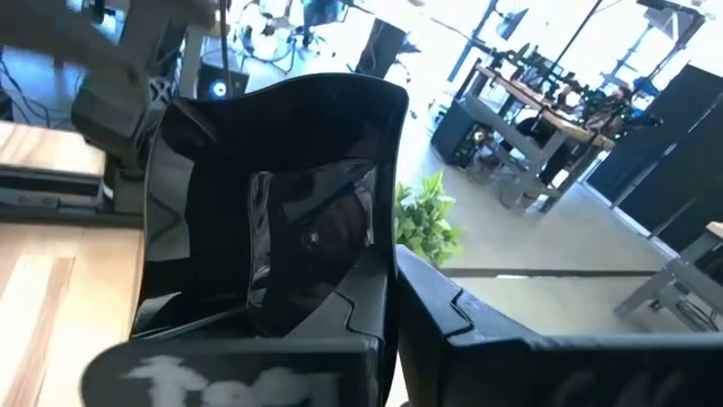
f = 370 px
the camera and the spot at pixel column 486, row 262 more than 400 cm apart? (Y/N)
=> N
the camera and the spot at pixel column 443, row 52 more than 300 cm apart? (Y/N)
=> Y
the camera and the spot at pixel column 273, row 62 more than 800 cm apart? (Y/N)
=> N
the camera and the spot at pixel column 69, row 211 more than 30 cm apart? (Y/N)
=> Y
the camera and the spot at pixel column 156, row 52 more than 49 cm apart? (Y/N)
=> N
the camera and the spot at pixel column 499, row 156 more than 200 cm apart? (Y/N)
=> Y
